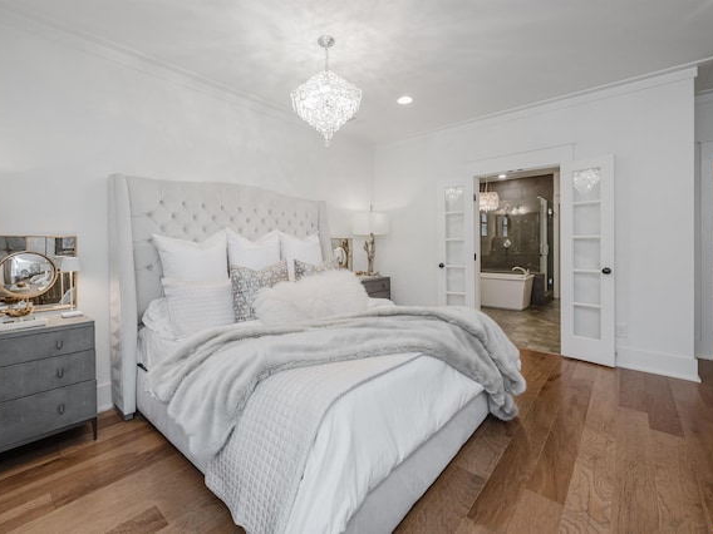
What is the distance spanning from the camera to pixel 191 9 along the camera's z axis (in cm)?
215

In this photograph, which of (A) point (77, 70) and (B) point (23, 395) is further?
(A) point (77, 70)

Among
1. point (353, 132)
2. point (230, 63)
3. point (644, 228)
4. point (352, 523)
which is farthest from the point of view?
point (353, 132)

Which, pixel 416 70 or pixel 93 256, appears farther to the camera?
pixel 416 70

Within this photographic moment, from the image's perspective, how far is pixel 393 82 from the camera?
3.16m

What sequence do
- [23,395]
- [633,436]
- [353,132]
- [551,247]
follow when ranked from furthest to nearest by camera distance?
[551,247]
[353,132]
[633,436]
[23,395]

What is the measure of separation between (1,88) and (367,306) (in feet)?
9.02

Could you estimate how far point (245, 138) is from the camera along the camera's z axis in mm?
3462

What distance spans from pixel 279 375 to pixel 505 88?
336 cm

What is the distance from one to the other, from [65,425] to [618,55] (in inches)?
183

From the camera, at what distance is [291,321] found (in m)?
2.22

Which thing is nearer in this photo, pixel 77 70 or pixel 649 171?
pixel 77 70

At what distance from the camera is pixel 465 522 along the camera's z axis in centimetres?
153

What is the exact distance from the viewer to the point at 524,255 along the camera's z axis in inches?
295

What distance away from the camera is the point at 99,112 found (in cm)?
251

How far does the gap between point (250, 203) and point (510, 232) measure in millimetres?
6116

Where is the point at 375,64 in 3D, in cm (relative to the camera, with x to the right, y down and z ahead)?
(15, -163, 284)

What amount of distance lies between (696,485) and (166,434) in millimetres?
2787

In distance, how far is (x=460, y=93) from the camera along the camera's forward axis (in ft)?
11.4

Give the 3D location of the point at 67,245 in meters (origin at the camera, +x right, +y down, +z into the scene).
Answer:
(-1.99, -0.15, 2.36)

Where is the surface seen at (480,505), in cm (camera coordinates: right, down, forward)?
(56, 109, 162)

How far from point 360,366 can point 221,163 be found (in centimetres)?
256

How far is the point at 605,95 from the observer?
11.3 feet
